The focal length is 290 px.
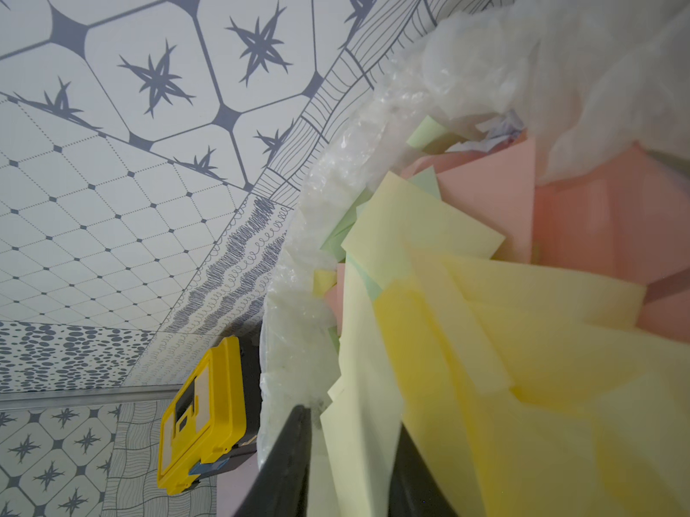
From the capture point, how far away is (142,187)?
305 millimetres

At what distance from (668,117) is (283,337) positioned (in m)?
0.18

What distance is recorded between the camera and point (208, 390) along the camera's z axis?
0.53 meters

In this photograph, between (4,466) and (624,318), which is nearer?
(624,318)

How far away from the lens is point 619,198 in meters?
0.10

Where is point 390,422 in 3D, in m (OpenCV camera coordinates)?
(0.015, 0.049, 0.095)

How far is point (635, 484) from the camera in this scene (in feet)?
0.21

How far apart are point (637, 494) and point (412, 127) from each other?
0.15 meters

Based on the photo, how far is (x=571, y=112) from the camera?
0.09m

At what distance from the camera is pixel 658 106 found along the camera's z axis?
0.07 m

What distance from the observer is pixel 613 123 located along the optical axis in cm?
7.7

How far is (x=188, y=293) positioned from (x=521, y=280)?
0.51 meters

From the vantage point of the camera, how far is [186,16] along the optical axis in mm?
203

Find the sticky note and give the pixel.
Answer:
[369, 358]

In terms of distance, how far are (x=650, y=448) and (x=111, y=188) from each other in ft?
1.33

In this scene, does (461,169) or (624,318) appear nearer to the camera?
(624,318)

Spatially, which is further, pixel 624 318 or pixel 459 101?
pixel 459 101

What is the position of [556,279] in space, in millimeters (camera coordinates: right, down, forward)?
(64, 6, 89)
